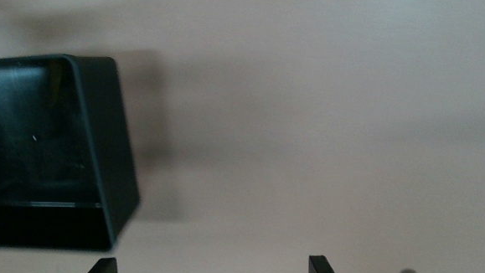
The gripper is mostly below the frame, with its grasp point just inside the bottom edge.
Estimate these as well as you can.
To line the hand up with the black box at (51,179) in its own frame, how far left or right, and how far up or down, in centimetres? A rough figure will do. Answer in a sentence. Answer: To line the gripper up with the black box at (51,179) in its own frame, it should move 25 cm to the left and 3 cm down.
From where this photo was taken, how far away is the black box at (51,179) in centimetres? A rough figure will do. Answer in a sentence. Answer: The distance between the lens and the black box at (51,179) is 47 cm.
